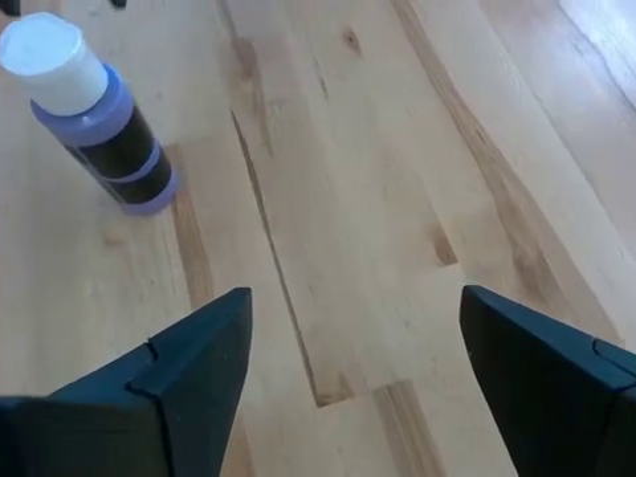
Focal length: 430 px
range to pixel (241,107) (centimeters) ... 25
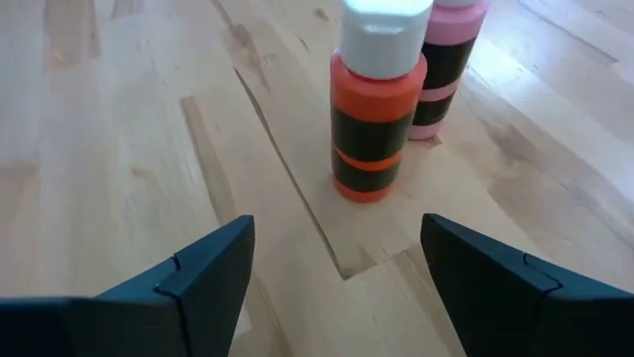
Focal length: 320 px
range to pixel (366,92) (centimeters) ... 11
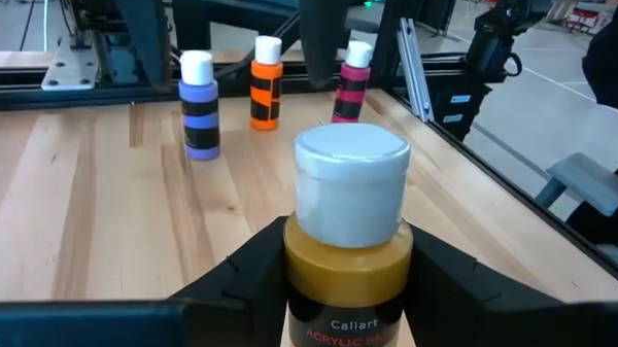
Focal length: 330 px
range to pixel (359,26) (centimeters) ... 60
